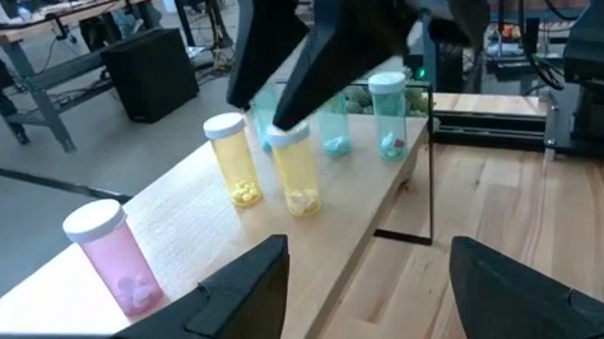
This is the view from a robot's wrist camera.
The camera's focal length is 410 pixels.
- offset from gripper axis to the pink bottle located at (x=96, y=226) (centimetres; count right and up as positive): [-12.4, -2.8]
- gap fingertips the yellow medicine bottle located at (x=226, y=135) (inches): 7.4
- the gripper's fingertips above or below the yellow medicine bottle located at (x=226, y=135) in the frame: below
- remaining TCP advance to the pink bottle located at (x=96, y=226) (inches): 3.0
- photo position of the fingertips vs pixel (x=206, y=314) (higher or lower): higher
